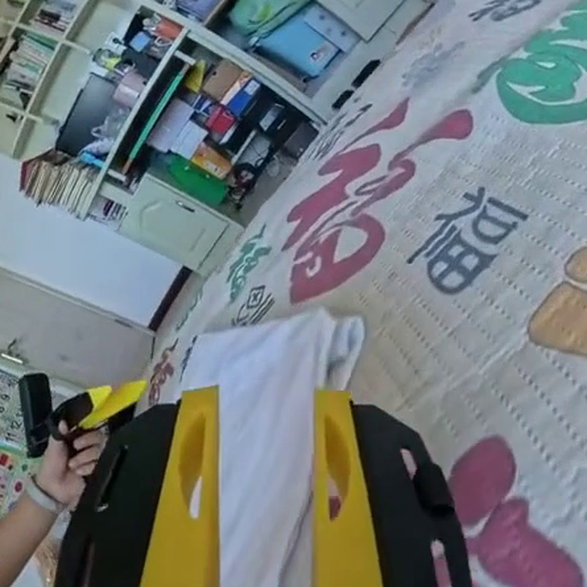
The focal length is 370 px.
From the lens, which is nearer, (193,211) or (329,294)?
(329,294)

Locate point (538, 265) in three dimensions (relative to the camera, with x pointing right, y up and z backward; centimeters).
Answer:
(11.6, 1.9, -15.8)

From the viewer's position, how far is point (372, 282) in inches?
9.70

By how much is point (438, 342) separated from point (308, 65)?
81.99 inches

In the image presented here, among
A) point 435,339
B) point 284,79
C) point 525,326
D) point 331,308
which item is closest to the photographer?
point 525,326

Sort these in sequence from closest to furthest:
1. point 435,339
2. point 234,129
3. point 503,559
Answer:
point 503,559
point 435,339
point 234,129

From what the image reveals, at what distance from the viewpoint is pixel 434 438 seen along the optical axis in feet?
0.498

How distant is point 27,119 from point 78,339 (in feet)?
4.851

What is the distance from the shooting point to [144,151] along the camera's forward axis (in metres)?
1.964

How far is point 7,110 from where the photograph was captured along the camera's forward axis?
178.1 cm

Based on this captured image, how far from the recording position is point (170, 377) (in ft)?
1.704

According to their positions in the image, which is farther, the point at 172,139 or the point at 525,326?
the point at 172,139

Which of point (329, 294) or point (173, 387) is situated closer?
point (329, 294)

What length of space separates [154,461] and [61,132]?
238.4 centimetres

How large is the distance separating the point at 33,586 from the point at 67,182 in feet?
6.289

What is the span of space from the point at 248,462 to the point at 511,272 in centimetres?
21.3

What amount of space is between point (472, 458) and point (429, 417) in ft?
0.103

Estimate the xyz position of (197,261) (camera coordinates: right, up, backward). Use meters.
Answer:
(-0.550, 0.197, -2.126)

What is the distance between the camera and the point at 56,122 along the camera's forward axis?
1916mm

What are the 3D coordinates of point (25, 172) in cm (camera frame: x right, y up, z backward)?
(-137.9, 73.9, -166.2)

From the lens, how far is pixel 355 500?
0.230 ft

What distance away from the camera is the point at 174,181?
1.956 m

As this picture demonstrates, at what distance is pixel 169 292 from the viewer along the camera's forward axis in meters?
2.808
